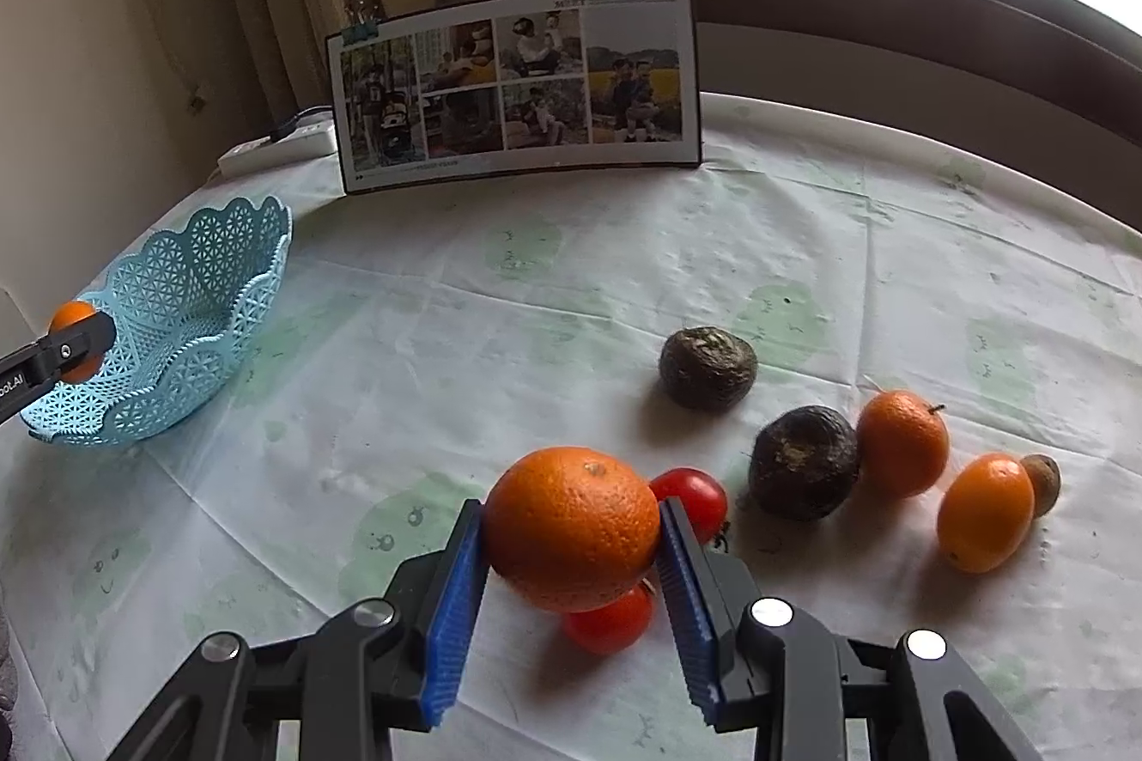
[request] Quick check: width of the orange at 569,522?
[reply] approx. 36 millimeters
[request] Report the depth value at the light blue lattice basket.
[reply] approx. 309 millimeters
[request] Does the orange at 569,522 or the white power strip sit farther from the camera?
[reply] the white power strip
